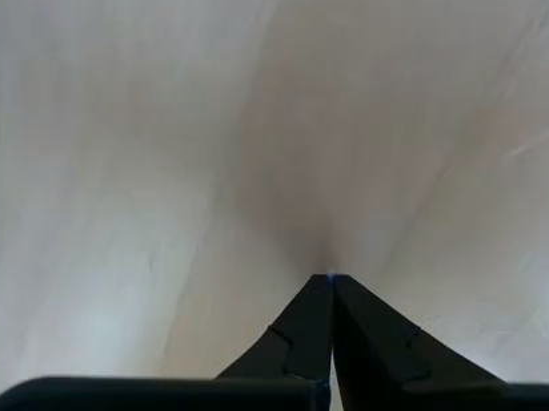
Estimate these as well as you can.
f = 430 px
Input: Give the depth of pixel (x=408, y=48) relative to the camera. Report lengths in mm. Number only.
Output: 84
Input: Straight-line distance, pixel (x=180, y=214) to pixel (x=408, y=48) in mm? Number only.
Output: 61
Input: In this picture, how far from the camera is pixel (x=69, y=232) in mm? Number only.
Output: 104
